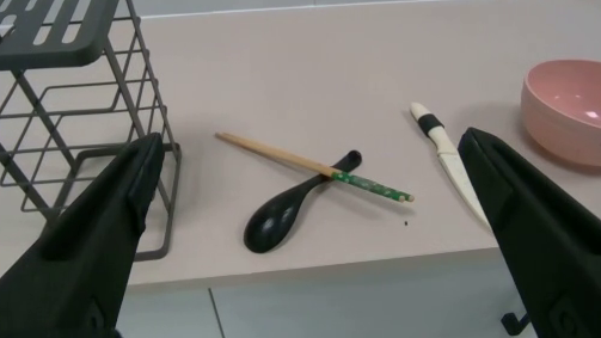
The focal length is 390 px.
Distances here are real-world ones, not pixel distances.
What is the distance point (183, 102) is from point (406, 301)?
1.232ft

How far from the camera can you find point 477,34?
0.699 m

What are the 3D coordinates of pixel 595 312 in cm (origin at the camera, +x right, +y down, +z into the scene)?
(5.4, 2.6, 7.4)

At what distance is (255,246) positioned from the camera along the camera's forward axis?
342 millimetres

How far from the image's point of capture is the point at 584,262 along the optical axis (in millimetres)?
79

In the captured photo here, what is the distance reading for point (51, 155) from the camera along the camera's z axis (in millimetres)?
444

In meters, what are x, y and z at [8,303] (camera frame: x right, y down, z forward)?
(-0.051, 0.023, 0.066)

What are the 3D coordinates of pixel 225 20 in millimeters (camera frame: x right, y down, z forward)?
(-146, -286, 748)

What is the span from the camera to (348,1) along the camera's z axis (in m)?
0.803

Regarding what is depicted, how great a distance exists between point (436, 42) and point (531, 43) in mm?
158

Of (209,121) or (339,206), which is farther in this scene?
(209,121)

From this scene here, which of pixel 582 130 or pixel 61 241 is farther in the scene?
pixel 582 130

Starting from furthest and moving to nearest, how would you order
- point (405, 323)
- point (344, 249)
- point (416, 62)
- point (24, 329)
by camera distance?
point (416, 62), point (405, 323), point (344, 249), point (24, 329)

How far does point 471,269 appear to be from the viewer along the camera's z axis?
1.310 feet

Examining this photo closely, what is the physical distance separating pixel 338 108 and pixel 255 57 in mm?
192

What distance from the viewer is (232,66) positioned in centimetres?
60.8

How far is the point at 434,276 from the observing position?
399 millimetres

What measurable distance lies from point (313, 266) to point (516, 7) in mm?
744

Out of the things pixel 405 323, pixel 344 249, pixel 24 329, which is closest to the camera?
pixel 24 329

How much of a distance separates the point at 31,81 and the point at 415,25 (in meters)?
0.643

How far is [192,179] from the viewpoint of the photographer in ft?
1.371

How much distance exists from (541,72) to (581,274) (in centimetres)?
47.2

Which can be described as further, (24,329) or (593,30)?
(593,30)
